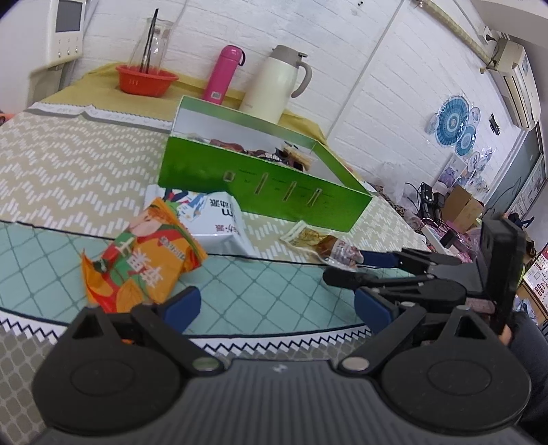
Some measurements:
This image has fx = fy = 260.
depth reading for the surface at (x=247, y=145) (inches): 18
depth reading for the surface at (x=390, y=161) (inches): 45
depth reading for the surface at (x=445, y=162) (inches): 50
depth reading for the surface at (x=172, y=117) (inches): 18
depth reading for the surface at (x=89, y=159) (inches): 9
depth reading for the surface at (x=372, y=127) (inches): 39
